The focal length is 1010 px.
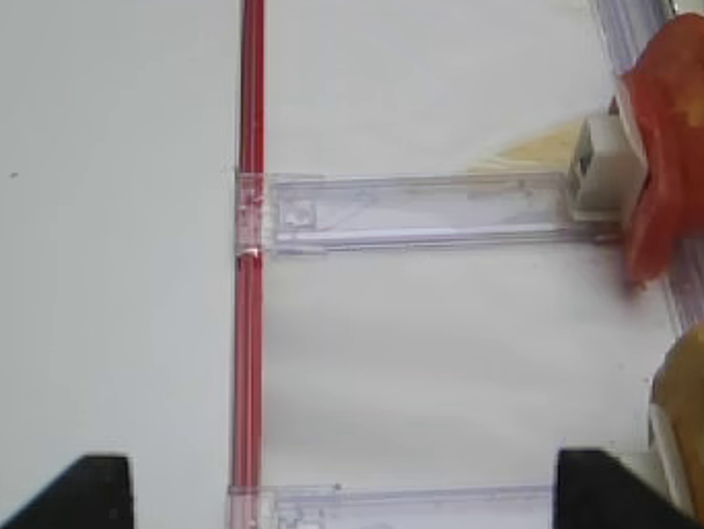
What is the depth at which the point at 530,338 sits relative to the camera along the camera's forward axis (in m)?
0.37

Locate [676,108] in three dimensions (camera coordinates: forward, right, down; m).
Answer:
(0.382, 0.121, -0.058)

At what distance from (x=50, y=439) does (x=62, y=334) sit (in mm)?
43

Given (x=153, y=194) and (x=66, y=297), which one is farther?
(x=153, y=194)

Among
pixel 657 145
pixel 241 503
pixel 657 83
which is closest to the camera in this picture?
pixel 241 503

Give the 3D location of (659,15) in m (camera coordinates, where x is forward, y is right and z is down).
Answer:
(0.458, 0.137, -0.111)

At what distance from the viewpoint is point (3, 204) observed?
1.344ft

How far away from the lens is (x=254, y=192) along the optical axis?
412mm

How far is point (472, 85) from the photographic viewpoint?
1.455 feet

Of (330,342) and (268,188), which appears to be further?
(268,188)

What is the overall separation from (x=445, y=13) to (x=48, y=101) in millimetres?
183

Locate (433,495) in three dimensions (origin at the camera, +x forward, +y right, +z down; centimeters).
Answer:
(33.9, 2.7, 7.8)

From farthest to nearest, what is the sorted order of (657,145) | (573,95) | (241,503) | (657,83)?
(573,95), (657,83), (657,145), (241,503)

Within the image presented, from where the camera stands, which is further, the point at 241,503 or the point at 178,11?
the point at 178,11

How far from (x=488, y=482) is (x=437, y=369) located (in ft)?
0.15

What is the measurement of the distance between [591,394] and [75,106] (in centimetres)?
24.9

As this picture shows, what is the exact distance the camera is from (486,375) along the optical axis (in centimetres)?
36.4

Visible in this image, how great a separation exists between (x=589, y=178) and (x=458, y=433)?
0.11 m

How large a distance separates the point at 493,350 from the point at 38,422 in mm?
166

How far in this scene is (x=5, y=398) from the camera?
0.36 meters

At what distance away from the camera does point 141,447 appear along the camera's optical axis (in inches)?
13.76

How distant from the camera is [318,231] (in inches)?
15.77

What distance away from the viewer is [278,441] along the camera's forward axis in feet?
1.15
